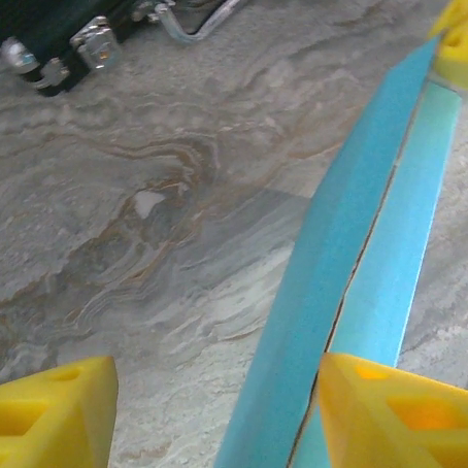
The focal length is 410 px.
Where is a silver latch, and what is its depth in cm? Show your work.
Location: (95, 43)
Opposite edges: (82, 58), (113, 33)
Apparent size = √((113 - 82)² + (58 - 33)²) = 40 px
Real size ≈ 2.7 cm
Distance = focal length × real size / apparent size = 410 × 2.7 / 40 = 27.7 cm
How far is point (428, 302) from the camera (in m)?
0.263
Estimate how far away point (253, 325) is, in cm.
27.1
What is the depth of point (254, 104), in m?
0.292
